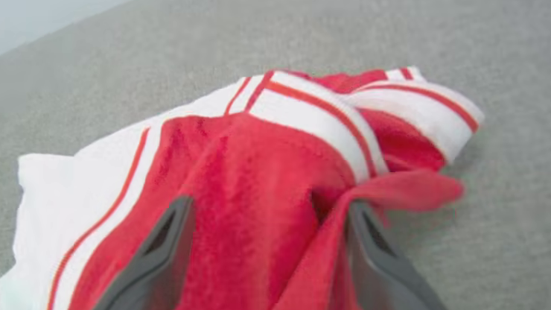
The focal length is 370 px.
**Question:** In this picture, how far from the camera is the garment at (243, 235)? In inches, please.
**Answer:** It's about 4.5 inches away.

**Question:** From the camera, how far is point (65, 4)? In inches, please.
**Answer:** Estimated at 23.4 inches.

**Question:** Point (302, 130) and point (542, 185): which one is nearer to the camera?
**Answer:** Closer: point (302, 130)

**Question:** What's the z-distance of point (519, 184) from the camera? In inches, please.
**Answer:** 6.1 inches or so.

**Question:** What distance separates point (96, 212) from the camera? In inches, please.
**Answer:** Maybe 6.3 inches.

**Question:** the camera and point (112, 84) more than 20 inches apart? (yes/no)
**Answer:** No

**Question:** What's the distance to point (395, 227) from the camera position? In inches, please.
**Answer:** Estimated at 6.3 inches.

